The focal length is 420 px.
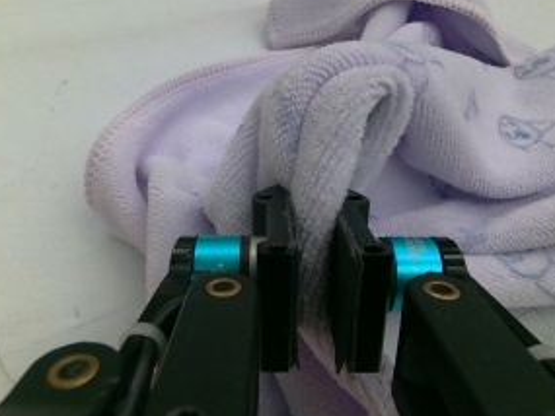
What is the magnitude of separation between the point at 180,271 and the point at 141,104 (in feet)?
0.28

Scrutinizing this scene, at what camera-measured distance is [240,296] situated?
6.9cm

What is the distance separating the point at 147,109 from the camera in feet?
0.48

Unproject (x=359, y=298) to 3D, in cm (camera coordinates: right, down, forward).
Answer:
(1.5, 1.6, 7.7)

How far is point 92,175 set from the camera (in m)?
0.13

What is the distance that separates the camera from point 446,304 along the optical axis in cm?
6.8

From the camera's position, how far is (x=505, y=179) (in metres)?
0.14

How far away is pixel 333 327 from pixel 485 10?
173 millimetres

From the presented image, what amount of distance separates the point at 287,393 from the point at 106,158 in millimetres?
85

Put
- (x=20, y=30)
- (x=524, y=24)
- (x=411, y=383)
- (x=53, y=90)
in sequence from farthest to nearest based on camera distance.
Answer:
(x=524, y=24) > (x=20, y=30) > (x=53, y=90) > (x=411, y=383)

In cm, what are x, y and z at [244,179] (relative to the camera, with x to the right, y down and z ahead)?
(-0.8, -0.7, 10.3)

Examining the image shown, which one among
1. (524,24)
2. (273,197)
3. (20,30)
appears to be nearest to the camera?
(273,197)

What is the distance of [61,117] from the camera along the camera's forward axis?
0.568ft

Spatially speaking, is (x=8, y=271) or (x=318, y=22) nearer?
(x=8, y=271)

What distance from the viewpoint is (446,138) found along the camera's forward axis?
0.13m

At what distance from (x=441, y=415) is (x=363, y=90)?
0.07m

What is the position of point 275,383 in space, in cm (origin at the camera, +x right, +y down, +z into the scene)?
(-0.1, 4.1, 9.9)

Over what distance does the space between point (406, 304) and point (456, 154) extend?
0.08 meters

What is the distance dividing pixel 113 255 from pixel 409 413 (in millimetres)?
103

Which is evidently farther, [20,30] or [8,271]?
[20,30]

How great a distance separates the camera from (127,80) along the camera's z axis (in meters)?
0.19

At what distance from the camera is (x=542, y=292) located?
0.13 m

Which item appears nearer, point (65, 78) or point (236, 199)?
point (236, 199)
